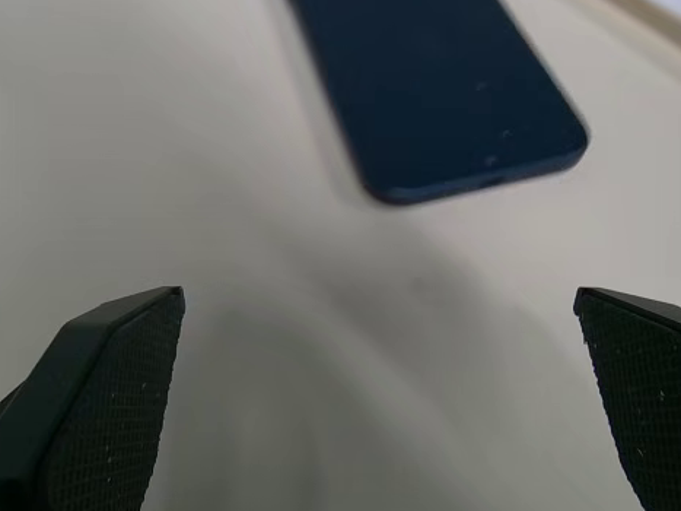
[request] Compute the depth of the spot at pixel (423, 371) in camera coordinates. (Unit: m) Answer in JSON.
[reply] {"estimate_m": 0.137}
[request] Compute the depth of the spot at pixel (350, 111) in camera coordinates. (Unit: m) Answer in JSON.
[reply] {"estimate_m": 0.167}
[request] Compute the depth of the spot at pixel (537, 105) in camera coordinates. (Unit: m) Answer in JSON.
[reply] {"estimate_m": 0.170}
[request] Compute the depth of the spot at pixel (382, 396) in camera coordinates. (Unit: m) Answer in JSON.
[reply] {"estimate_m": 0.134}
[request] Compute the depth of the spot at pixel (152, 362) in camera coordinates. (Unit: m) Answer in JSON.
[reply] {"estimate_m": 0.087}
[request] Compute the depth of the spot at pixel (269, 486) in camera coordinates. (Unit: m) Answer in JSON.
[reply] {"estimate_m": 0.121}
